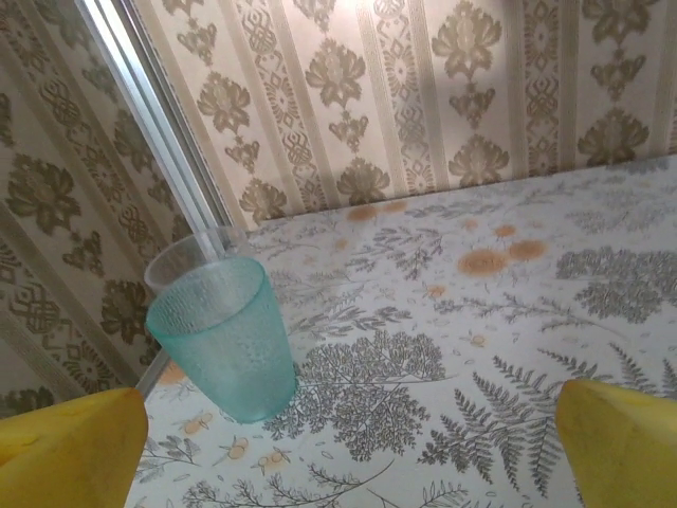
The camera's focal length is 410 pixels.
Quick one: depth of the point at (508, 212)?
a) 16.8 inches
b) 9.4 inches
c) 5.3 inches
a
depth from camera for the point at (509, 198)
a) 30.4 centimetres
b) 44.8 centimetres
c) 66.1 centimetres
b
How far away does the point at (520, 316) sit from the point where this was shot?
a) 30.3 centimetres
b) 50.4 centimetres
a
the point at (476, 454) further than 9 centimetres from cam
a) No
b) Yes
b
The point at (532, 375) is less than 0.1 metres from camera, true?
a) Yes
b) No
b
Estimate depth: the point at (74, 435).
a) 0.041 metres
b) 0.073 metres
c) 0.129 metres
b
